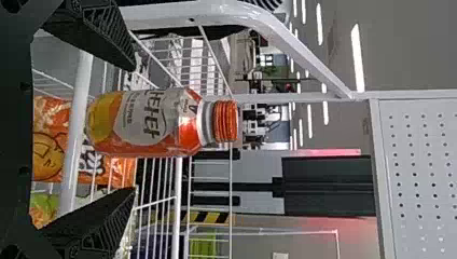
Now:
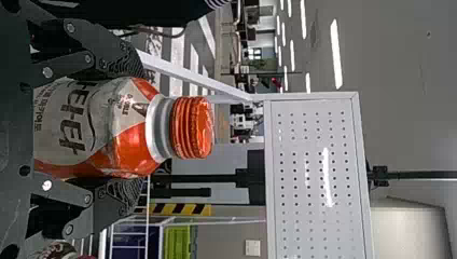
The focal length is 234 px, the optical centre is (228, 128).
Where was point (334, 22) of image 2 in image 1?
[356, 27]
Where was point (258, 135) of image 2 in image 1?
[269, 142]
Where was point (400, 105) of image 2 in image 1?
hidden
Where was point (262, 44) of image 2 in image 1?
[274, 51]
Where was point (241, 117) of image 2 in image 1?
[254, 123]
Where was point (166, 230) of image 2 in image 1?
[190, 239]
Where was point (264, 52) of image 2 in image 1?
[276, 58]
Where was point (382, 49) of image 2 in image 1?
[412, 53]
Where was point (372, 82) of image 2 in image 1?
[400, 88]
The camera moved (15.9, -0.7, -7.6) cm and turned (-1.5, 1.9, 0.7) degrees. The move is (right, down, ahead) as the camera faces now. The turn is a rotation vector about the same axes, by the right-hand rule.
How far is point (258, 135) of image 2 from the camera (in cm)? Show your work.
Match in image 1: (269, 142)
Lens distortion: small
With the camera's turn undone = (269, 142) rotated by (1.5, -1.9, -0.7) degrees = (261, 135)
Shift in x = 261 - 258 = 3 px, too small to triangulate
Depth by eye ~ 794.9 cm
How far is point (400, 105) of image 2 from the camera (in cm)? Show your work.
Match in image 1: hidden, so can't triangulate
Depth by eye ~ 232.7 cm
